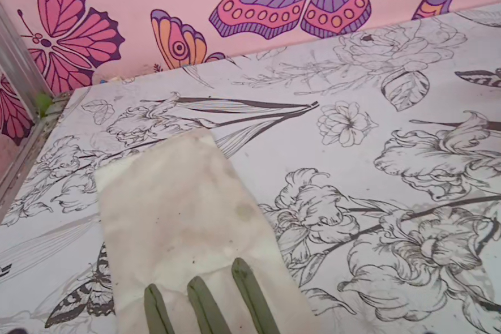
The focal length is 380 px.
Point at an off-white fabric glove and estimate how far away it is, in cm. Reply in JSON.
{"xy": [217, 322], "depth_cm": 24.6}
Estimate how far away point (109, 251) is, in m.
0.321
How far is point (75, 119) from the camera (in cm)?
50.6
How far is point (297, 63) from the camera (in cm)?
47.6
